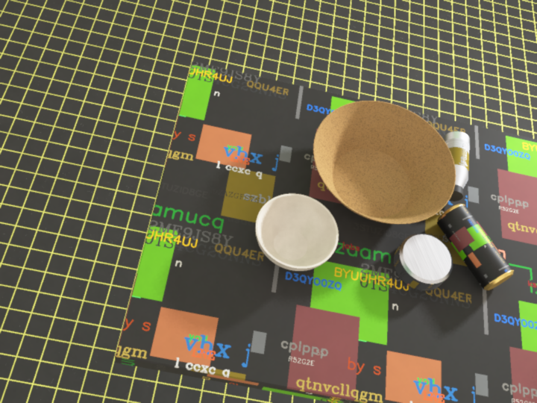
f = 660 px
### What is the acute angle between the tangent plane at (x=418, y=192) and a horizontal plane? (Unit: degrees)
52

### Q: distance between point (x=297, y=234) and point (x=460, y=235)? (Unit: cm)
25.2

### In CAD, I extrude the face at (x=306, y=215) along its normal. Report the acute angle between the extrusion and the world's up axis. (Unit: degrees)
51

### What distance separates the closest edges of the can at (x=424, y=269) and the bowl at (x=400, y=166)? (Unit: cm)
2.3

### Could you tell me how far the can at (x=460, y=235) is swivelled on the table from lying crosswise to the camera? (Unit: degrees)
61

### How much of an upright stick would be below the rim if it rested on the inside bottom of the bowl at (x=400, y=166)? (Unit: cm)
6.8

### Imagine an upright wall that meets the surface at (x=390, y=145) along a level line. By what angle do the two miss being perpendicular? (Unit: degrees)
52

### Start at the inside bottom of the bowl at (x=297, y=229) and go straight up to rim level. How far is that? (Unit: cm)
4.8

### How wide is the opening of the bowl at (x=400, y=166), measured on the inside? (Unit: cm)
23.1

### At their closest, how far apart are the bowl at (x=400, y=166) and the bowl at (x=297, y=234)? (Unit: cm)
2.1

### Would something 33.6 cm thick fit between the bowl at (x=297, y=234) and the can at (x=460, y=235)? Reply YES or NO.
NO

